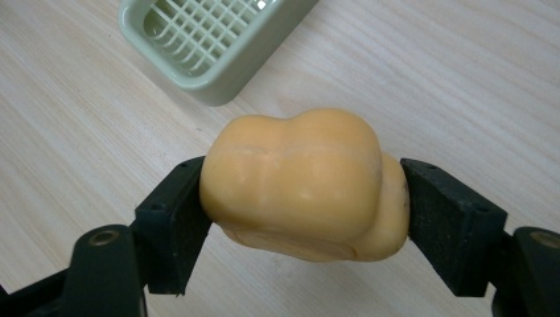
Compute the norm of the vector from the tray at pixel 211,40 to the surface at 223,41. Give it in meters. About 0.008 meters, straight-line.
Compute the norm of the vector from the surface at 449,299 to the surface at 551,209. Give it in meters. About 0.072 meters, straight-line.
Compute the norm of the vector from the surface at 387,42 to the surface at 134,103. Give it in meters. About 0.179 meters, straight-line.
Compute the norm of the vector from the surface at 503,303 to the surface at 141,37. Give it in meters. About 0.206 meters, straight-line.
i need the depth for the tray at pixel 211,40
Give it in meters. It's 0.184 meters away.
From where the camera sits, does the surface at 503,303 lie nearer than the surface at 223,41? yes
